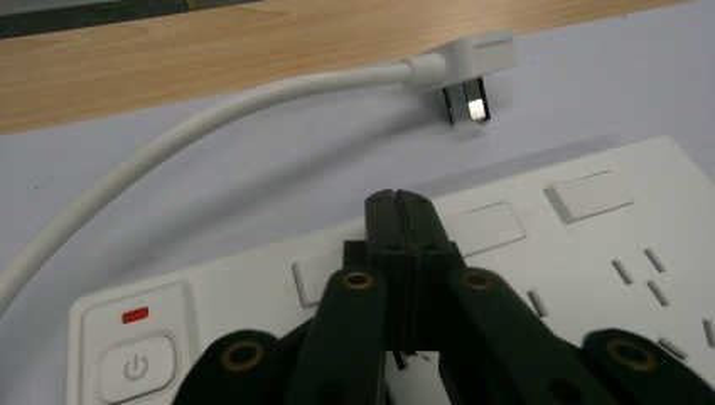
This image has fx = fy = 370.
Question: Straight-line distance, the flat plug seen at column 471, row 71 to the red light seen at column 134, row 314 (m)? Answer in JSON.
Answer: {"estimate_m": 0.141}

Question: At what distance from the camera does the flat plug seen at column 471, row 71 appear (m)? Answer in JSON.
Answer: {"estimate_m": 0.143}

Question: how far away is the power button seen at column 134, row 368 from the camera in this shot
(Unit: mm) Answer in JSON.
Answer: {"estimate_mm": 92}

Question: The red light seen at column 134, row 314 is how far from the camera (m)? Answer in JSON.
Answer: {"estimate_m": 0.098}

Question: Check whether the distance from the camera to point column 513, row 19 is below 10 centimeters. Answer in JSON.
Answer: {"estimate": false}

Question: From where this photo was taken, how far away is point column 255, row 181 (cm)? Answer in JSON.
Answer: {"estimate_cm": 15.2}

